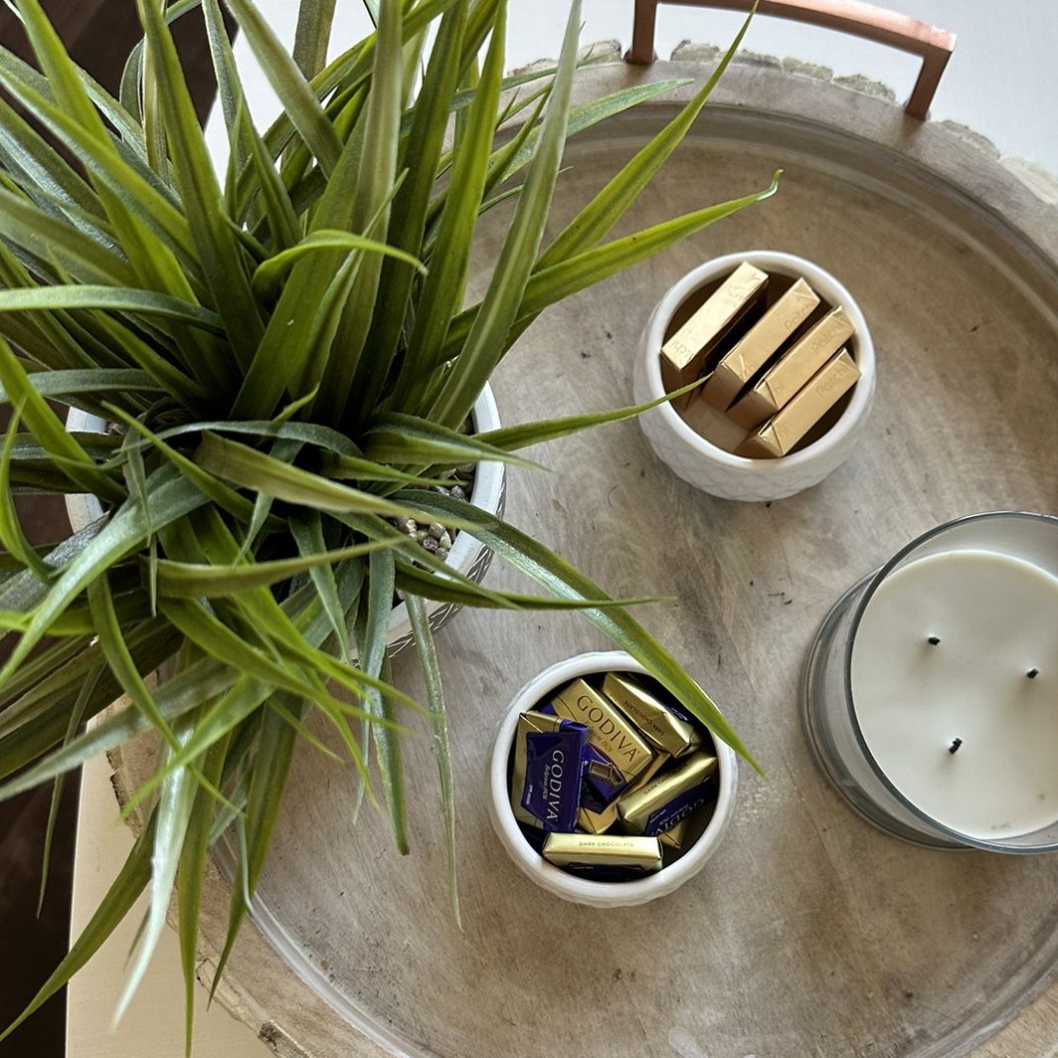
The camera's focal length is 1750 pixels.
Prompt: How far from the camera would you say the chocolate candy pile located at column 612, row 777 is?
Response: 529 millimeters from the camera.

Prompt: If I'm looking through this camera, how far away is the white planter pot located at column 453, row 557?
Response: It's about 506 millimeters away.

Prompt: Depth estimate for point column 731, row 628, please.
Response: The depth is 575 millimeters.

Prompt: Please verify whether the lens is less than 800 millimeters from point column 530, row 953.
Response: Yep.

Prompt: Depth of the gold foil candy wrapper located at column 759, row 343 from the viewer?
Response: 541 millimeters.

Prompt: What's the distance to the decorative round tray from the camera position?
Response: About 560 millimeters.

Prompt: Depth reading at the glass candle jar?
Response: 542 millimeters, roughly.

